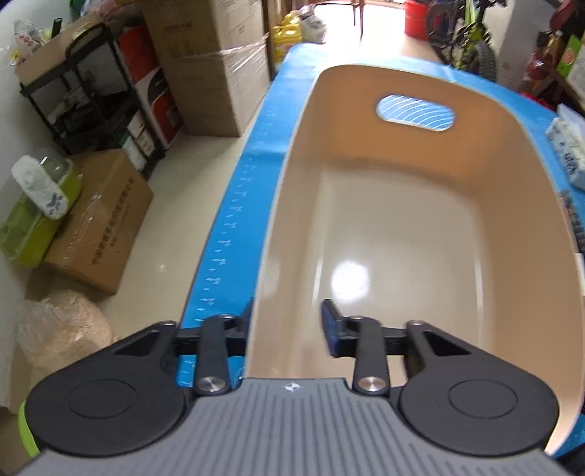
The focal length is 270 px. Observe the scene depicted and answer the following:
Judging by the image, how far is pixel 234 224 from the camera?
0.876 ft

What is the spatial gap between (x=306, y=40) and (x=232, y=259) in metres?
1.583

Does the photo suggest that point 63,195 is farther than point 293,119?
Yes

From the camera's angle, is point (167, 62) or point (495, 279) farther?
point (167, 62)

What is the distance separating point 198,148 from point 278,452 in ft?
3.443

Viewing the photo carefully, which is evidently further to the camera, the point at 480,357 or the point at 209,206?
the point at 209,206

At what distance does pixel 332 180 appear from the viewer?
0.915 ft

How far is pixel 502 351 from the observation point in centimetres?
16.9

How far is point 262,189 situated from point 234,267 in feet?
0.299

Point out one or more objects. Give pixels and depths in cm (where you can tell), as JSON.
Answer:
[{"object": "black rack", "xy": [91, 92]}, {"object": "blue mat", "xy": [237, 220], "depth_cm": 26.9}, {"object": "beige bin", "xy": [293, 238]}]

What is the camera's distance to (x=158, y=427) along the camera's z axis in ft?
0.134

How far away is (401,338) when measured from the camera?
0.089 m

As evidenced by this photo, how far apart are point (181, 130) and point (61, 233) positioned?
661 millimetres

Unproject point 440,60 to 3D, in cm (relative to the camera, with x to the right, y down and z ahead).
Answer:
(86.9, -107.1, 118.6)

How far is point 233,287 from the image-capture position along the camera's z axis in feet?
0.774

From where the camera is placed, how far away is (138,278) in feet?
2.327

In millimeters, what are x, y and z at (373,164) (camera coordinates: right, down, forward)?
(88, -85, 287)

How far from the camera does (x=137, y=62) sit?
0.629m
